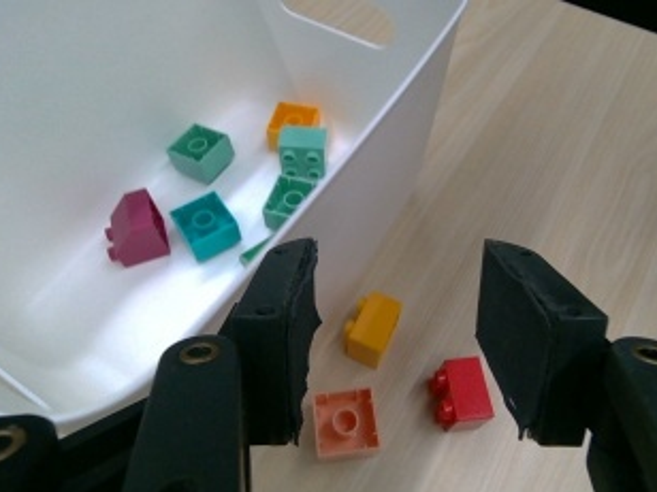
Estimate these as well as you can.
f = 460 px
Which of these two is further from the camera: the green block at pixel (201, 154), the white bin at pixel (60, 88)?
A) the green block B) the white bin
A
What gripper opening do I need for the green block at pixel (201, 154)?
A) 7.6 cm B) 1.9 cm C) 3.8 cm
C
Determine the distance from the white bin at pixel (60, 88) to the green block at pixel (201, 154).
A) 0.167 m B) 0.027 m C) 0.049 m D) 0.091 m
D
